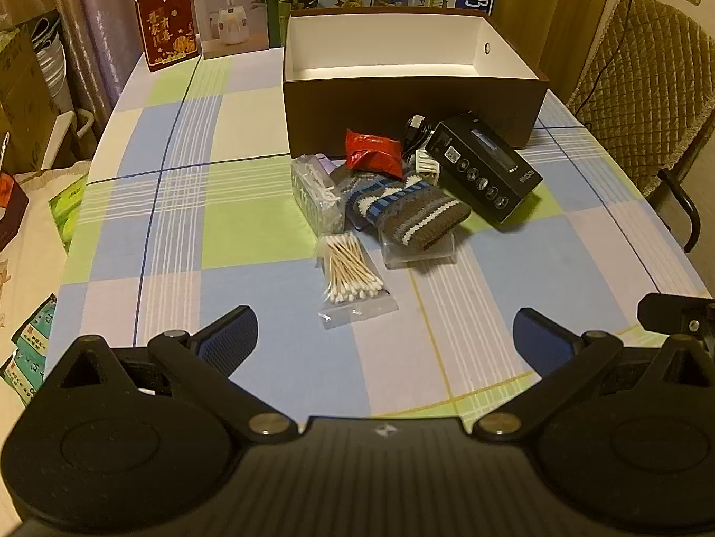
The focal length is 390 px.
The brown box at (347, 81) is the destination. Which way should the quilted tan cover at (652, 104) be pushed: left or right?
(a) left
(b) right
a
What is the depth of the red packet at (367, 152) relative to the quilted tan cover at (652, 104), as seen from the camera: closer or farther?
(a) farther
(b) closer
b
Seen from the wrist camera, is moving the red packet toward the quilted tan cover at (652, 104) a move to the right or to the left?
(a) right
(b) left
a
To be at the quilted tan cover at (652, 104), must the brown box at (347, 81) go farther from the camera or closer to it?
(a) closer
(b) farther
b
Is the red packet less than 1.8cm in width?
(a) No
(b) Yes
a
